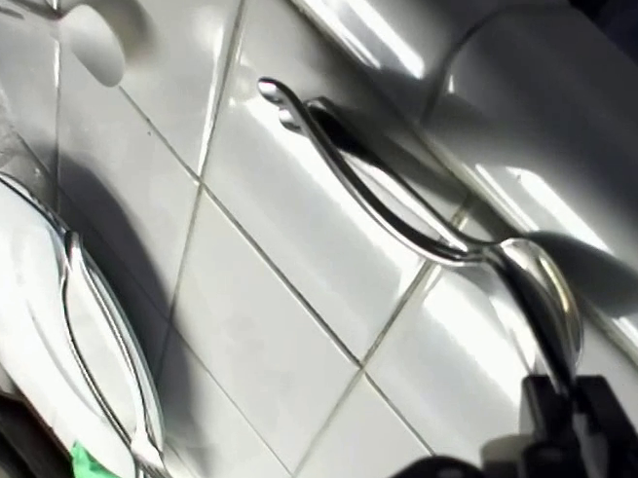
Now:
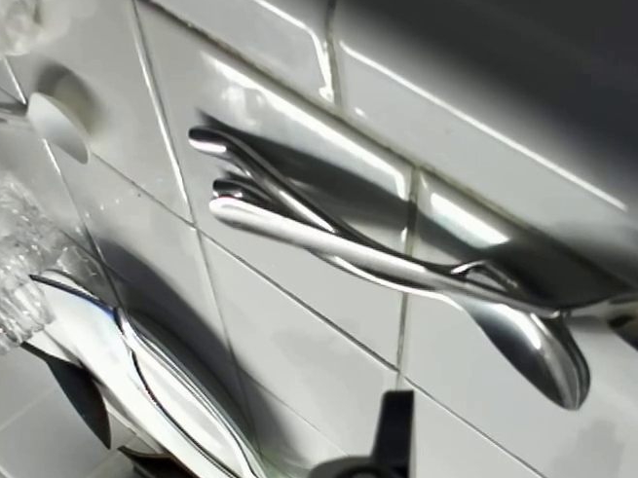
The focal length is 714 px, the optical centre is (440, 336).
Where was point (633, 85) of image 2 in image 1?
out of view
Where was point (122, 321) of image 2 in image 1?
[72, 245]
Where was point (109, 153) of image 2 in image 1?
[136, 85]
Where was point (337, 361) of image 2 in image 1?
[296, 344]
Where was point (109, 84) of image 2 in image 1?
[176, 27]
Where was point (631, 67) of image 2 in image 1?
out of view
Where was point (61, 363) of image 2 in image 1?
out of view
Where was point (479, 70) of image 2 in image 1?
[563, 139]
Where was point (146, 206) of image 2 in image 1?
[150, 146]
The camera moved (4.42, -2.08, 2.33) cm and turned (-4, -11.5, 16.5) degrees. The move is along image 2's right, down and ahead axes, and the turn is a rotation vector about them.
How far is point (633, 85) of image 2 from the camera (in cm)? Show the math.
Match in image 1: out of view, so can't triangulate
Depth ≈ 15.1 cm
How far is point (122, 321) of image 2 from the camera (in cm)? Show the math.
Match in image 1: (72, 245)
Lens distortion: small
Corrected for the turn = (72, 245) rotated by (4, 11.5, -16.5) degrees = (219, 285)
Shift in x = 219 - 122 = 97 px
Pixels from centre = 219 - 440 = -221 px
Depth = (focal length · move right - pixels from centre · move ahead) / shift = (714 · 4.42 - (-221) · 2.33) / 97 = (3155.88 - (-514.93)) / 97 = 3670.81 / 97 = 37.8 cm
